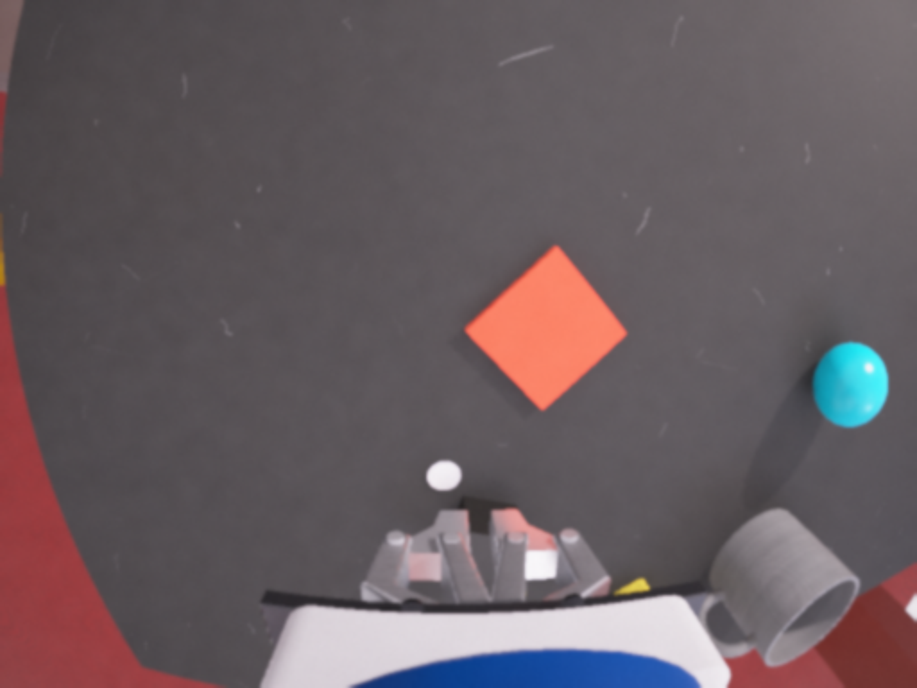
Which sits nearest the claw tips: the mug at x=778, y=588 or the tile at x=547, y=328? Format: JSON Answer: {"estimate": "tile"}
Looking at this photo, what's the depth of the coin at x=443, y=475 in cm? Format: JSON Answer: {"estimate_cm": 24.8}
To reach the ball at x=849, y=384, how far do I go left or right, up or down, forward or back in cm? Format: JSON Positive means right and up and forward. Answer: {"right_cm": 24.2, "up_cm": 1.6, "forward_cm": 7.8}
